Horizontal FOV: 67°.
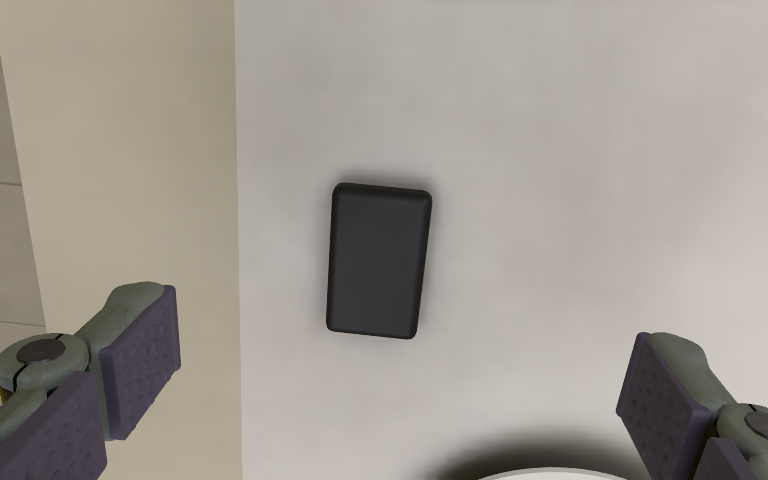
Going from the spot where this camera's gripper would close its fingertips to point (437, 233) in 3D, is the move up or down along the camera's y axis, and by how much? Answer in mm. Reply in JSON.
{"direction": "up", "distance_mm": 28}

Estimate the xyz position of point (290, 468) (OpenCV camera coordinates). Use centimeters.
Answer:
(-3.6, 8.8, 22.3)

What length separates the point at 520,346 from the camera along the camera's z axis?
19.5cm

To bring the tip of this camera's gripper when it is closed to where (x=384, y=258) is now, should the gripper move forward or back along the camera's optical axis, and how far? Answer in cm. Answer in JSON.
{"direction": "forward", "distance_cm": 3.9}

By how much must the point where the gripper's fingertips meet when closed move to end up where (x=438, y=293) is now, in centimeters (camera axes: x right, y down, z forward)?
(1.4, -0.8, 5.2)

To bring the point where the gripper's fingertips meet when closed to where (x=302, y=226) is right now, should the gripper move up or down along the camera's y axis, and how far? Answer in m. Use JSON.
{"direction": "up", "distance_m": 0.030}

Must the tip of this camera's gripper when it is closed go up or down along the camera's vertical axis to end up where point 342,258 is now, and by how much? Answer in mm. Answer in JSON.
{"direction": "up", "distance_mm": 20}

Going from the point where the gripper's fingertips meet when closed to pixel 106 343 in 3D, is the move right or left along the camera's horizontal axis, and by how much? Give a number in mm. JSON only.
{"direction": "left", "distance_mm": 57}

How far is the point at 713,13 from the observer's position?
0.501ft

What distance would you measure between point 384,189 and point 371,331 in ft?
0.15

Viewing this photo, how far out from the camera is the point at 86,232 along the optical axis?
190mm

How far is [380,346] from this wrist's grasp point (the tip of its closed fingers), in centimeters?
6.3

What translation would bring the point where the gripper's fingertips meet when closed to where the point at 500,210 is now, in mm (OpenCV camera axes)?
(32, -35, 40)

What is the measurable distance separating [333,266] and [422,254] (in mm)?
28

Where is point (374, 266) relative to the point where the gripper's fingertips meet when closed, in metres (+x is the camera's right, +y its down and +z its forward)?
(-0.007, -0.017, 0.040)

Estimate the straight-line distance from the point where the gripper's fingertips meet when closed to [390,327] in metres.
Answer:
0.05

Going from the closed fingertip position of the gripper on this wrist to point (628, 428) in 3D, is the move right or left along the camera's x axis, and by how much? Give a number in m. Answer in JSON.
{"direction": "right", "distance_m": 0.052}

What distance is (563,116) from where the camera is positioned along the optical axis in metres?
0.17

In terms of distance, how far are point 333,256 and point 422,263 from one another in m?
0.03

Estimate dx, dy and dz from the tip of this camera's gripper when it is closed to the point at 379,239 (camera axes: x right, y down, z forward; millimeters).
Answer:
(-5, -26, 37)
